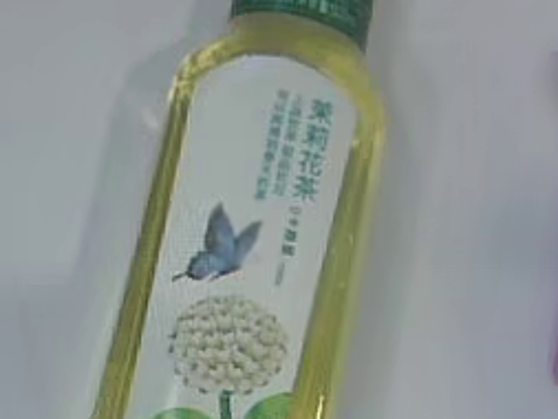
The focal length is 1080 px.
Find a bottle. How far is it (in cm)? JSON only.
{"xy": [226, 367], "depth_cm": 26.7}
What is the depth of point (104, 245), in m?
0.329
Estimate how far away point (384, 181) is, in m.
0.349
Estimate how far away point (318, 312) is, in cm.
27.8
